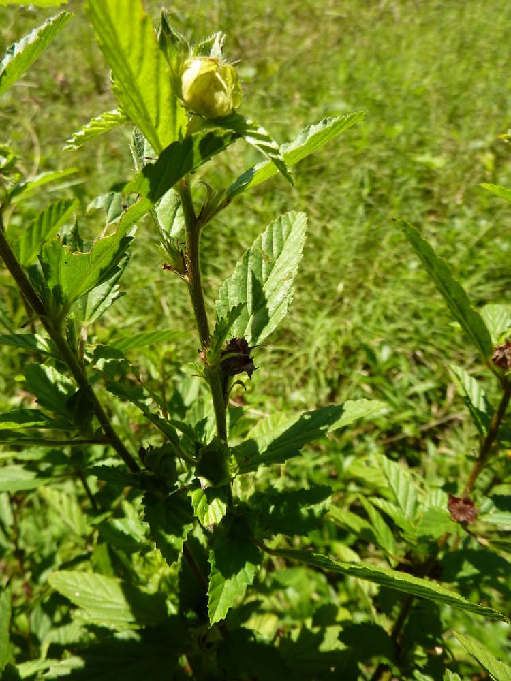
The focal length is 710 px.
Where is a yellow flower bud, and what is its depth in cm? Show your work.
Pixel: (210, 87)
Endpoints: (187, 60), (231, 112)
Apparent size = √((231 − 187)² + (112 − 60)²) = 68 px
True size ≈ 1.3 cm
Distance from the camera = focal length × true size / apparent size = 710 × 1.3 / 68 = 13.6 cm
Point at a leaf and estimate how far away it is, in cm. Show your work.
Pixel: (296, 432)
Endpoints: (235, 457), (382, 402)
Apparent size = √((382 − 235)² + (457 − 402)²) = 157 px
True size ≈ 4.0 cm
Distance from the camera = focal length × true size / apparent size = 710 × 4.0 / 157 = 18.1 cm
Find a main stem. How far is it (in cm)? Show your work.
Pixel: (199, 300)
Endpoints: (181, 180), (222, 439)
Apparent size = √((222 − 181)² + (439 − 180)²) = 262 px
True size ≈ 5.7 cm
Distance from the camera = focal length × true size / apparent size = 710 × 5.7 / 262 = 15.4 cm
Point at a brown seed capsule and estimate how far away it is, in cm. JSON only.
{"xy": [237, 357], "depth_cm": 15.4}
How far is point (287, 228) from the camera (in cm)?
18.0
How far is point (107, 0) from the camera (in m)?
0.11
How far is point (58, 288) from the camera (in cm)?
15.6
